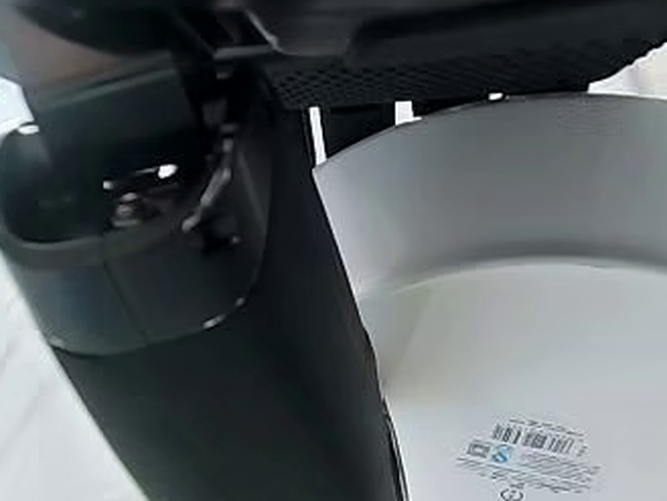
Q1. How far back is pixel 455,376 relative to pixel 35,201, as seen by the camera? In cm, please. Just the number.
A1. 7.7

Q2. Less than 20cm between the lens and pixel 538,134? True or false?
A2. True

Q3. What's the distance to pixel 412,268 from the camera position? In cm, please. Just the number.
A3. 12.3

Q4. What's the depth to pixel 376,307? In cm, please. Just the number.
A4. 12.9

Q5. Which has more distance from the camera: pixel 550,282 or pixel 155,335?
A5. pixel 550,282

